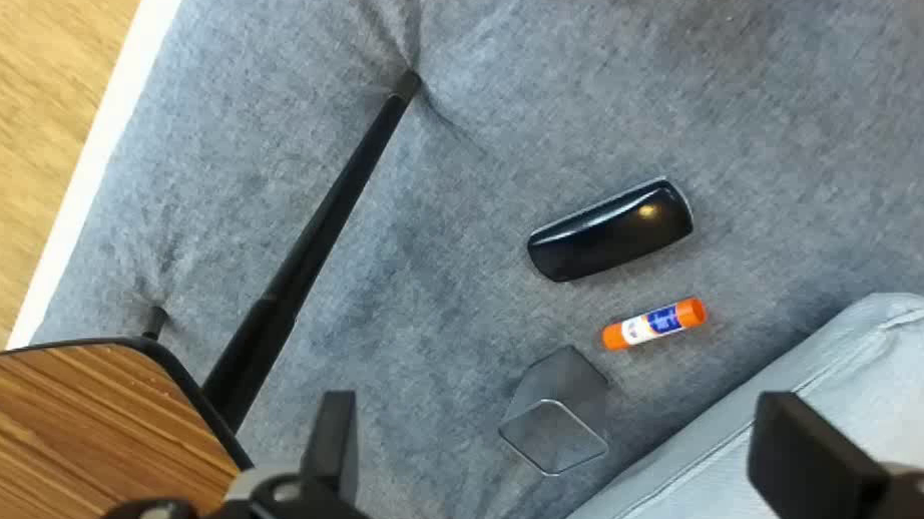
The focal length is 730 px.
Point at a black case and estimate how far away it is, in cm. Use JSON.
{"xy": [611, 230], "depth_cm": 68.8}
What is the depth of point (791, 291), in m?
0.703
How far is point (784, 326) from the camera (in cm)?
72.2
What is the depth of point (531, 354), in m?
0.813
